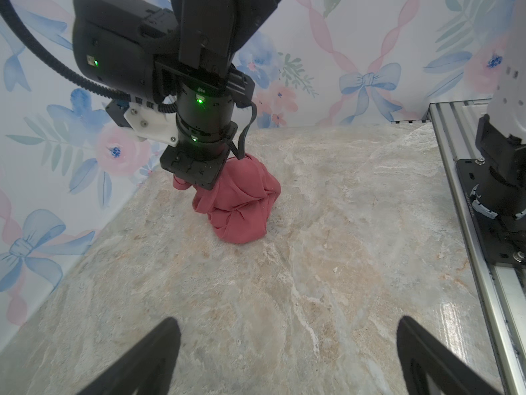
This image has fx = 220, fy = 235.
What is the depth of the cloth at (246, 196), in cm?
38.0
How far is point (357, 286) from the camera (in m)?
0.324
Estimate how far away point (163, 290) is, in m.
0.383
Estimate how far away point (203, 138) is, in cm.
24.7
